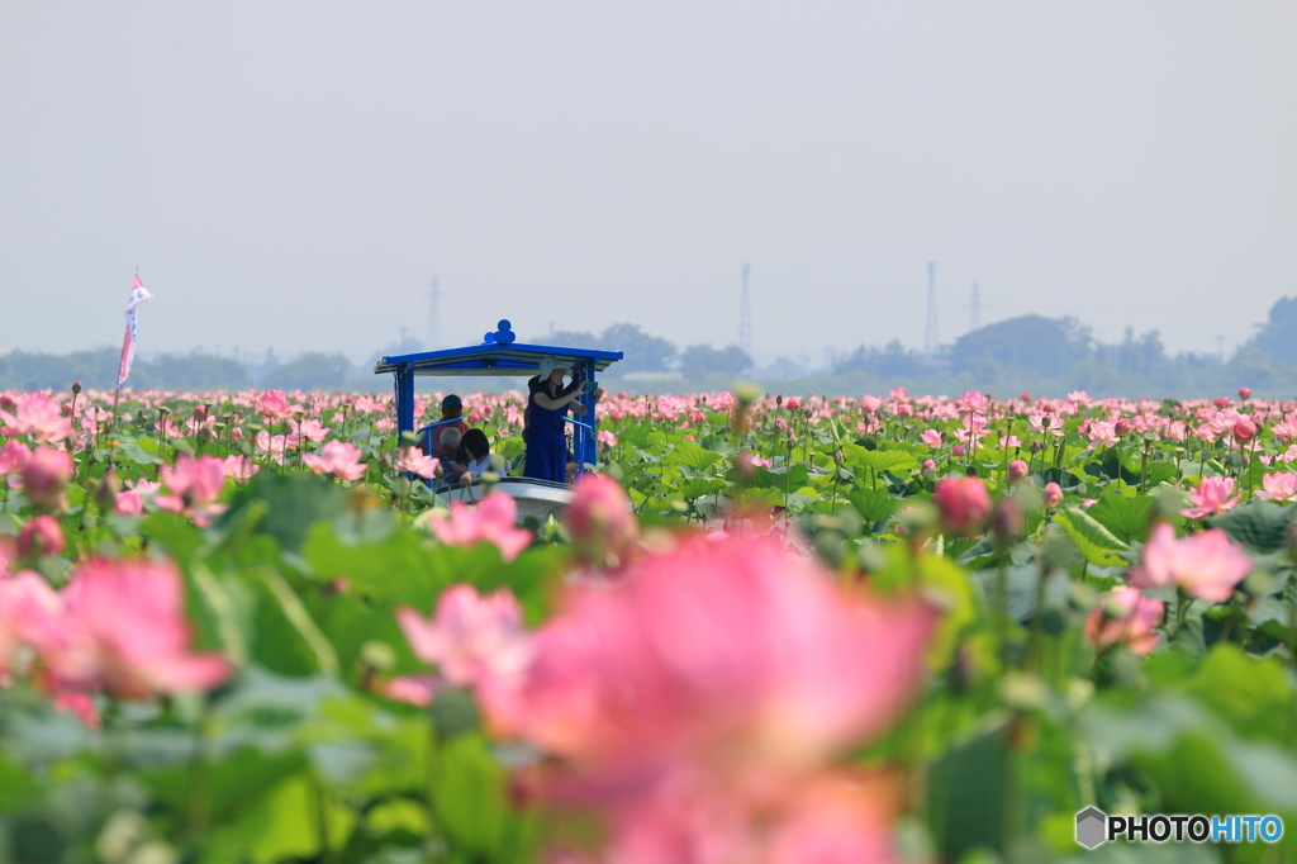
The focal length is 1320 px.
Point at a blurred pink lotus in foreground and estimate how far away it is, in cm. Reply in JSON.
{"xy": [124, 635], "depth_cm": 140.1}
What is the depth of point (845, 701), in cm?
128.4
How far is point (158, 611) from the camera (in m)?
1.406
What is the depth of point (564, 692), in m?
1.398
